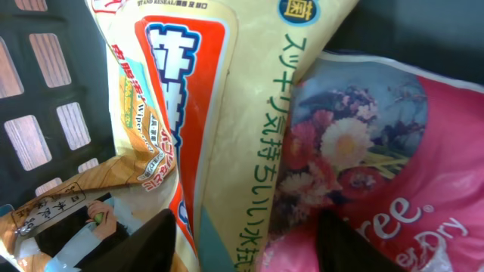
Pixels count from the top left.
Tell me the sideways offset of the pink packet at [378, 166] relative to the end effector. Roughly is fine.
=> 4 cm right
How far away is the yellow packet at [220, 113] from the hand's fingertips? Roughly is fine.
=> 5 cm
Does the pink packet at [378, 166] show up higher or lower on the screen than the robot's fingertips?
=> higher
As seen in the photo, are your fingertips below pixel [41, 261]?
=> no
